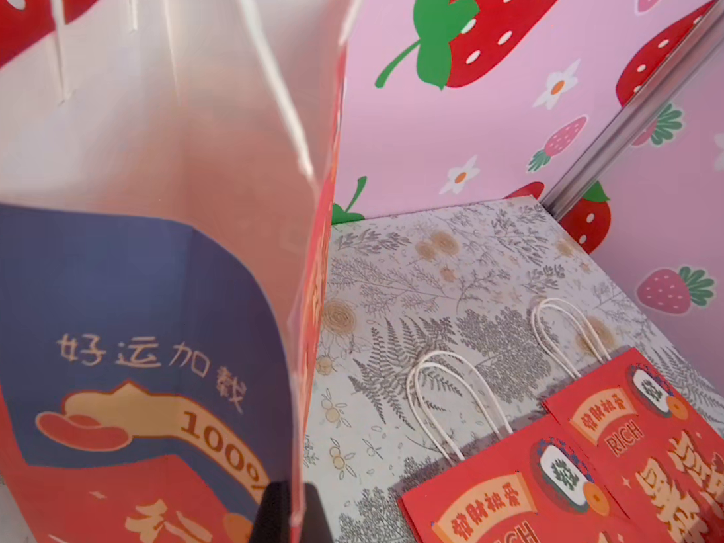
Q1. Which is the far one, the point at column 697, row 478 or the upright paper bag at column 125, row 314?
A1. point at column 697, row 478

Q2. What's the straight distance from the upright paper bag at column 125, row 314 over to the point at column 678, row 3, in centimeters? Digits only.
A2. 70.5

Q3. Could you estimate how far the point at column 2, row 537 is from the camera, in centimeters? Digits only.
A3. 24.3

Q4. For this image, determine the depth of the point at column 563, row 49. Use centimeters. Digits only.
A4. 51.9

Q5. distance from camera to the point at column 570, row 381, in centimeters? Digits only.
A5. 52.1

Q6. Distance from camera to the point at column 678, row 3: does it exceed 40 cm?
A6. Yes.

